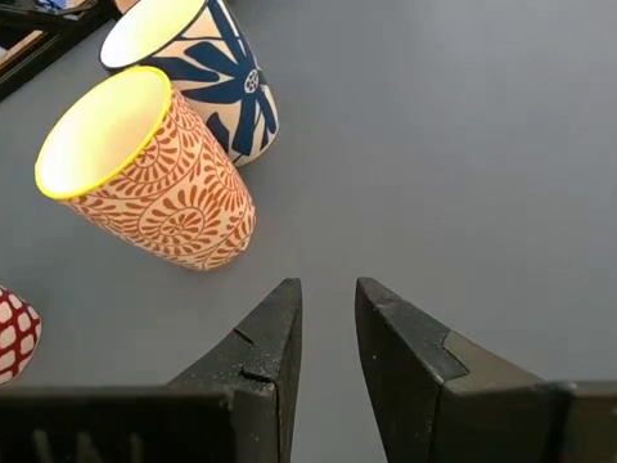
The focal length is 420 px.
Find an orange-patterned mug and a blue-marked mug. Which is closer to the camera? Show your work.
Orange-patterned mug: pixel (147, 174), depth ≈ 21.2 cm
Blue-marked mug: pixel (205, 58), depth ≈ 26.6 cm
Compare the depths: 21.2 < 26.6
Closer: orange-patterned mug
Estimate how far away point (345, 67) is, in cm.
32.8
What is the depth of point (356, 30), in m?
0.34
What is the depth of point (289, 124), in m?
0.32
